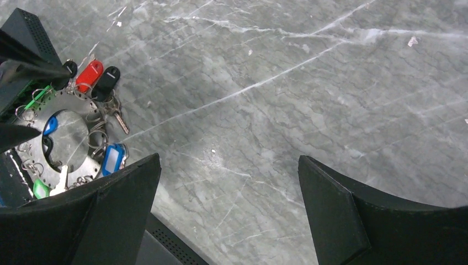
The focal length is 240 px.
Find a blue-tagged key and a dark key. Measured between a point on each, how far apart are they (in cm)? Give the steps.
Blue-tagged key: pixel (52, 123), depth: about 33.3 cm
Dark key: pixel (104, 85), depth: about 29.8 cm
Gap across the image: about 10.4 cm
Depth gap = 33.3 - 29.8 = 3.5 cm
Distance = sqrt(gap across the image^2 + depth gap^2) = sqrt(10.4^2 + 3.5^2) = 11.0 cm
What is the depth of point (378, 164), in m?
0.205
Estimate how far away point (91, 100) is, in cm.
31.0
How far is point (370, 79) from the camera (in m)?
0.208
